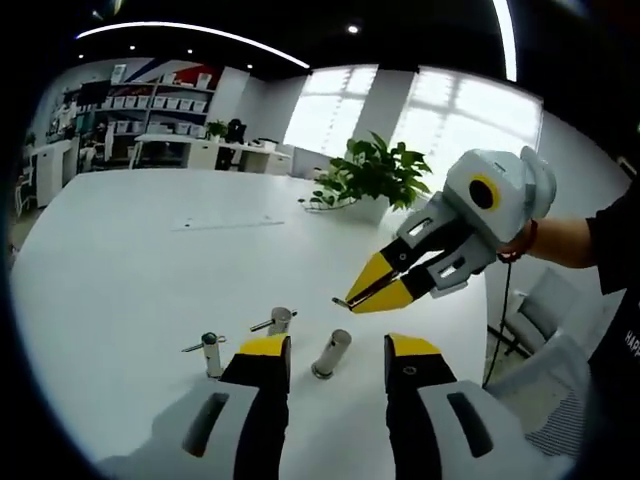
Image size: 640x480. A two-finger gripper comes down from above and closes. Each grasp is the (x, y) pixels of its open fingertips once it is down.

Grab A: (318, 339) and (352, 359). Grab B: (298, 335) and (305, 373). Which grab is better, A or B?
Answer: A

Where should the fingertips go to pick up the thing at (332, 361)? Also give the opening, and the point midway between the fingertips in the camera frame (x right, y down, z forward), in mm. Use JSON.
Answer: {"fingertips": [[314, 344], [350, 364]], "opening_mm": 42, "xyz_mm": [-1, 112, 193]}

